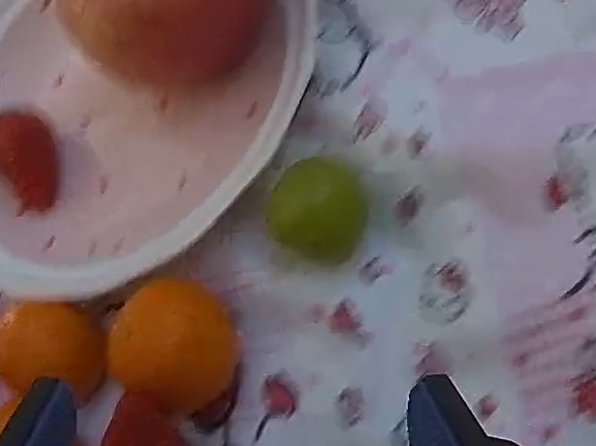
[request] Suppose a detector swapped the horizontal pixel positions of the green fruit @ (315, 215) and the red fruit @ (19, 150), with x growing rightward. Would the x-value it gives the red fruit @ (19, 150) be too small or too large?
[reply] too large
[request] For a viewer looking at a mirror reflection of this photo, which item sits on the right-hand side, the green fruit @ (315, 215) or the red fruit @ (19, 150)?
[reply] the red fruit
